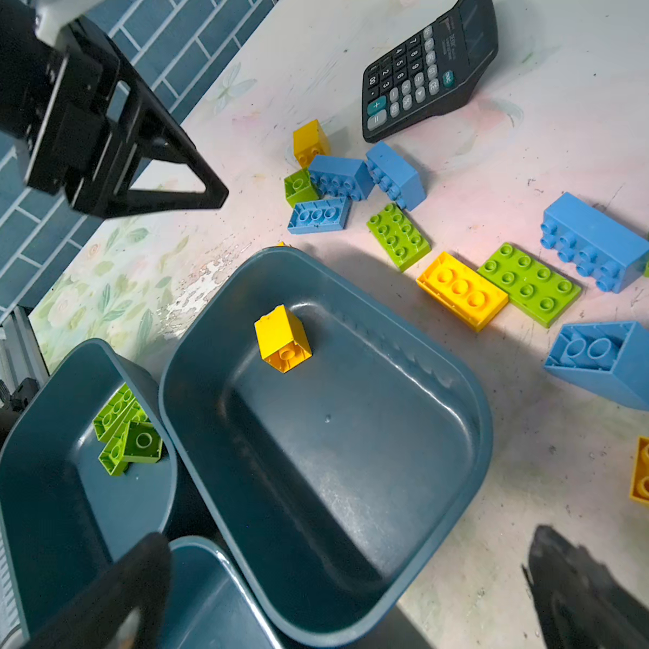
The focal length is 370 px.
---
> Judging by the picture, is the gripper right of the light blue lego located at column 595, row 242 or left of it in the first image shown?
left
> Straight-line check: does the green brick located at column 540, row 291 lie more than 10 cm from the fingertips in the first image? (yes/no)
yes
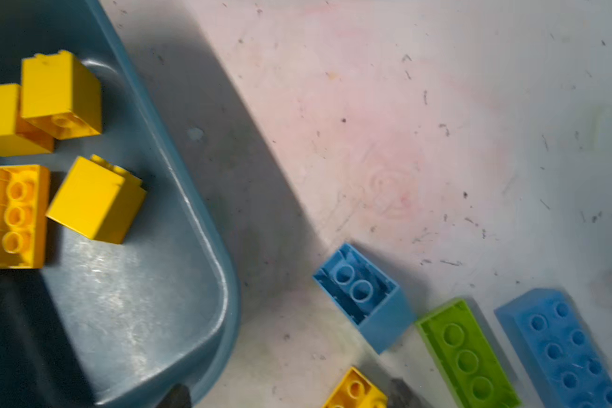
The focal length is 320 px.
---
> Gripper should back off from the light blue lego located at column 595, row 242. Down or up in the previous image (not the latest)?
down
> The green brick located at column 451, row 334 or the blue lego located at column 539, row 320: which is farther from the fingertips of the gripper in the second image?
the blue lego
